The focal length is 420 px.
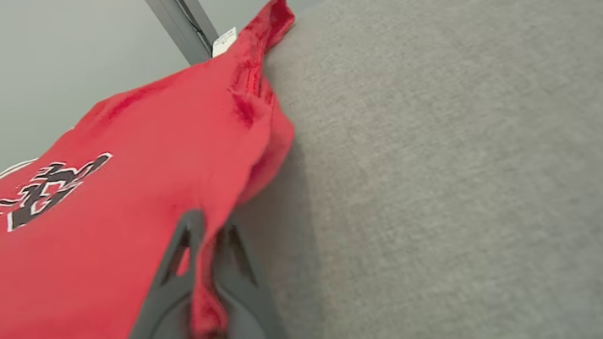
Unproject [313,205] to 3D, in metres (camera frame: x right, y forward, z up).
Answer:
(0.004, 0.176, -0.015)

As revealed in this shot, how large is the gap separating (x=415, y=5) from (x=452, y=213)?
6.24 inches

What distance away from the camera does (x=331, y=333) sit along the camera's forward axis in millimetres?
135

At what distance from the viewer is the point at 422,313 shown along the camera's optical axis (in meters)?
0.131

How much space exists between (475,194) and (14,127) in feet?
2.467

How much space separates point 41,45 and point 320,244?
619 mm

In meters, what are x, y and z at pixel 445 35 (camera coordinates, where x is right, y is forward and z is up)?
(0.070, 0.227, 0.066)

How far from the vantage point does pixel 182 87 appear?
0.301 m

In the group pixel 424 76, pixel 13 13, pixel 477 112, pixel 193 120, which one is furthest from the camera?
pixel 13 13

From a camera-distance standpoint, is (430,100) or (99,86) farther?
(99,86)

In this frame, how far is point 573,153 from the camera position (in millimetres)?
153

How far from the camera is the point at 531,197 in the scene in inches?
5.76

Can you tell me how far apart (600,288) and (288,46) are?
0.231m

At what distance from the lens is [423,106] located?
19.5 cm

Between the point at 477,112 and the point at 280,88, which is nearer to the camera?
the point at 477,112

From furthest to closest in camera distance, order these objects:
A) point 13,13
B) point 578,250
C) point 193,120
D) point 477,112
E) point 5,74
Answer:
1. point 5,74
2. point 13,13
3. point 193,120
4. point 477,112
5. point 578,250

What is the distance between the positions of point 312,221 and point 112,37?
0.557m

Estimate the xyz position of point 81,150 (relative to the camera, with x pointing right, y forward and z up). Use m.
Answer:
(-0.172, 0.299, 0.017)

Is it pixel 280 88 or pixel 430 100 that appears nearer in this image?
pixel 430 100

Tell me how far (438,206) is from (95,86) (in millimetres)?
629

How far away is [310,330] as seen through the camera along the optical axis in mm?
138

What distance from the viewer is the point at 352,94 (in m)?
0.222

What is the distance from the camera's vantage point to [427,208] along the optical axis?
15.7 cm
